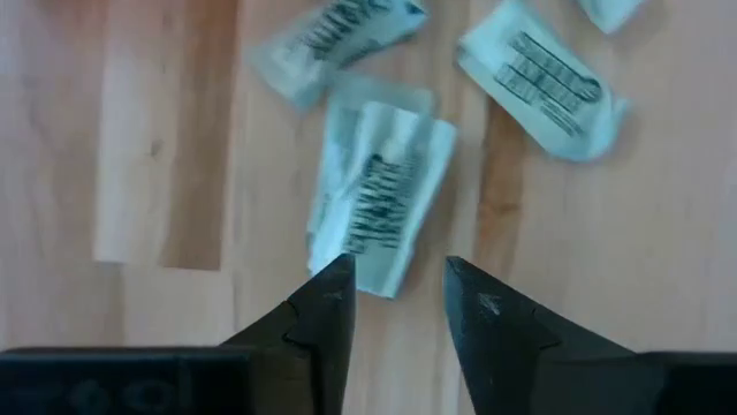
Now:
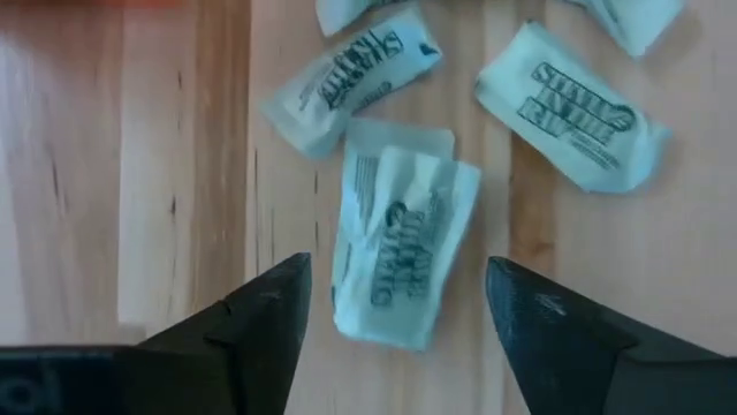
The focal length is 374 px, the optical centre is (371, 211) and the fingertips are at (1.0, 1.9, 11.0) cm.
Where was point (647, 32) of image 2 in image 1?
[617, 11]
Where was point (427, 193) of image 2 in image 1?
[405, 148]
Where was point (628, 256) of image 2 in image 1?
[586, 220]
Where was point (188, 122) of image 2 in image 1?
[174, 61]
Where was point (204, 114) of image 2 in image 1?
[191, 56]
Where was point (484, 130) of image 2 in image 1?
[463, 92]
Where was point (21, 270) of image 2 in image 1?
out of view
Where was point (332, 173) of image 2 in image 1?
[314, 123]
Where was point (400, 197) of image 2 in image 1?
[378, 150]
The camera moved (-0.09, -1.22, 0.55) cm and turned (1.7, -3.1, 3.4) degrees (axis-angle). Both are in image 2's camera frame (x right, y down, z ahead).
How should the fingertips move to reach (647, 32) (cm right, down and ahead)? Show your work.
Match in image 1: (617, 11)
Lens distortion: small
With the camera's turn undone = (617, 11) rotated by (-1.7, 3.1, -3.4) degrees = (630, 3)
Disparity in y = 3 - 32 = -29 px
Pixels from centre = 3 - 211 = -208 px
Depth = (focal length × move down - pixels from centre × move ahead) / disparity = (374 × (-1.22) - (-208) × 0.55) / (-29) = (-456.28 - (-114.4)) / (-29) = -341.88 / (-29) = 11.8 cm
Right of the camera = (x - centre x) × depth / focal length = (647 - 371) × 11.8 / 374 = 8.7 cm
Down from the camera = (y - centre y) × depth / focal length = (32 - 211) × 11.8 / 374 = -5.6 cm
Offset = (right, down, depth) - fingertips = (8.7, -5.6, 11.8) - (1.0, 1.9, 11.0) = (7.7, -7.5, 0.8) cm
Between the fingers? no
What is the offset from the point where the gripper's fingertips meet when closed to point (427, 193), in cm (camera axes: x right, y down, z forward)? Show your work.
Match in image 1: (405, 148)
Lens distortion: small
With the camera's turn undone = (405, 148) rotated by (-1.7, 3.1, -3.4) degrees = (422, 156)
Disparity in y = 156 - 193 = -37 px
Pixels from centre = 156 - 211 = -55 px
Depth = (focal length × move down - pixels from centre × move ahead) / disparity = (374 × (-1.22) - (-55) × 0.55) / (-37) = (-456.28 - (-30.25)) / (-37) = -426.03 / (-37) = 11.5 cm
Right of the camera = (x - centre x) × depth / focal length = (427 - 371) × 11.5 / 374 = 1.7 cm
Down from the camera = (y - centre y) × depth / focal length = (193 - 211) × 11.5 / 374 = -0.6 cm
Offset = (right, down, depth) - fingertips = (1.7, -0.6, 11.5) - (1.0, 1.9, 11.0) = (0.7, -2.5, 0.5) cm
Between the fingers? no
